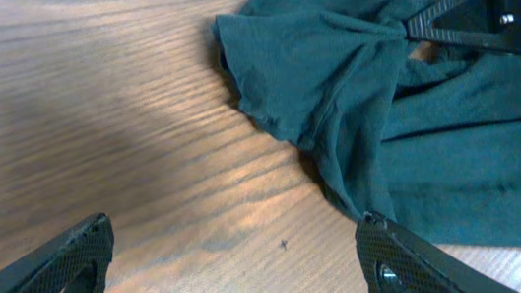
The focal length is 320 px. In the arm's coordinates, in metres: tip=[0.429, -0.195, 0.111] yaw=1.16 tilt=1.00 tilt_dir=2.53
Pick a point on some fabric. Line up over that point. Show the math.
Fabric: pixel (423, 134)
Where the gripper would land: (178, 262)
Offset right in the picture: about 0.217 m
Offset up in the picture: about 0.114 m
Picture right, in the arm's axes = (cos(yaw), sin(yaw)) = (cos(1.16), sin(1.16)) = (0.399, 0.917)
Picture up, in the arm's axes = (-sin(yaw), cos(yaw)) = (-0.917, 0.399)
Move = offset right * picture right + offset up * picture up = 0.217 * (0.399, 0.917) + 0.114 * (-0.917, 0.399) = (-0.018, 0.244) m
Target = tip + move = (0.429, -0.195) + (-0.018, 0.244) = (0.411, 0.049) m
Distance to move = sqrt((-0.018)^2 + 0.244^2) = 0.245 m
Lined up before moving (within 0.02 m)? 0.245 >= 0.02, so no
